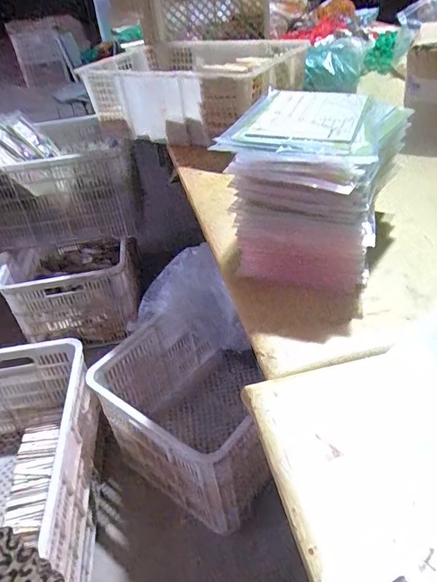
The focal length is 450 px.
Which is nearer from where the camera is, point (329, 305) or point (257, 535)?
point (329, 305)

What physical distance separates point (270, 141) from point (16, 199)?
116.7 centimetres

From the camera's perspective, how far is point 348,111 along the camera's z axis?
59.5cm

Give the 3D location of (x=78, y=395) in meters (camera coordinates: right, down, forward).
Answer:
(-0.345, 0.256, 1.105)

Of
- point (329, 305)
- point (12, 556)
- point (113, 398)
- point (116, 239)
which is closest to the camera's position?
point (12, 556)

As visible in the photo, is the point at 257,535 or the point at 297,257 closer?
the point at 297,257

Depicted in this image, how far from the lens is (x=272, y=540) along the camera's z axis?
1.029m

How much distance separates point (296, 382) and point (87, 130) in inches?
58.28

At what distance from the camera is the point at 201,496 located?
1.098 metres

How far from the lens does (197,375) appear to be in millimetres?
1396

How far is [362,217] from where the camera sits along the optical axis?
53.7 cm

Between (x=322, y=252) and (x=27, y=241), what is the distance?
4.218 ft

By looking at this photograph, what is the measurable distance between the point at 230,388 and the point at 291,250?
0.893m

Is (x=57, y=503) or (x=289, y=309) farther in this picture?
(x=57, y=503)

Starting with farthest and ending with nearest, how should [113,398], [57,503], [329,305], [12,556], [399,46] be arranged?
[399,46]
[113,398]
[57,503]
[329,305]
[12,556]

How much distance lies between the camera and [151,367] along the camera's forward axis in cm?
136.5

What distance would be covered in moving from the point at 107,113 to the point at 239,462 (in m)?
0.946

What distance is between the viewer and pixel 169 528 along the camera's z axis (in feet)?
3.647

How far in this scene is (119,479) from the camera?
119.7 cm

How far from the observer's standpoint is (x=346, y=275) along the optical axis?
572mm

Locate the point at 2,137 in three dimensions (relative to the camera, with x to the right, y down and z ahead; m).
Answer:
(-0.743, -0.529, 1.548)

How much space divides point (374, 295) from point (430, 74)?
1.875 feet

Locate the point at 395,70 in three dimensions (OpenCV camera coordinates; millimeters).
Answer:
(566, -705, 1442)
